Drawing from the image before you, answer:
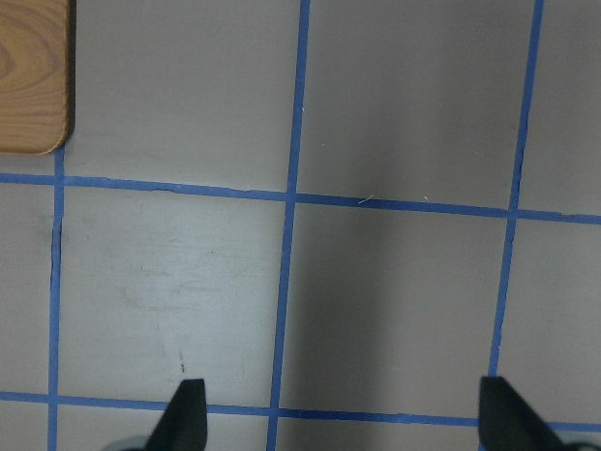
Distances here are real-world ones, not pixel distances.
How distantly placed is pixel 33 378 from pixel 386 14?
54.1 cm

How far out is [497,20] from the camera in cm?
46.3

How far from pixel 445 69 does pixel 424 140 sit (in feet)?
0.253

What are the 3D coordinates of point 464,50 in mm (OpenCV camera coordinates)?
(171, -183, 465)

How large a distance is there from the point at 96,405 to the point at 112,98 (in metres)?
0.332

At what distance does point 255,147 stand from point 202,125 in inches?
2.34

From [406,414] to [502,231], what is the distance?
23.0 cm

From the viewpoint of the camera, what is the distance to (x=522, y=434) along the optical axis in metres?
0.115

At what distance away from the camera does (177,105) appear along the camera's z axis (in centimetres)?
46.4

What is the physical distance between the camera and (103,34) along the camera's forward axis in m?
0.455

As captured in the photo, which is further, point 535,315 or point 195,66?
point 535,315

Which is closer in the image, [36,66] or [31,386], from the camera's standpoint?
[36,66]

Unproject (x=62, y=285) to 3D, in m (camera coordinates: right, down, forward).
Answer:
(-0.253, 0.064, 0.479)

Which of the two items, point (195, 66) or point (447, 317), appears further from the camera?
point (447, 317)

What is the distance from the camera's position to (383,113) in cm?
47.0

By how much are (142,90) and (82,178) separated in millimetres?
111

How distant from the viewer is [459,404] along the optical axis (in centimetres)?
50.2

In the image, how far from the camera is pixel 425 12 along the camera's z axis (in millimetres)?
461

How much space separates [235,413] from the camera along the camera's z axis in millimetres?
498

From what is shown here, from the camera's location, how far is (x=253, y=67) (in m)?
0.462

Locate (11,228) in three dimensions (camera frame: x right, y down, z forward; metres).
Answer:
(-0.303, 0.004, 0.472)
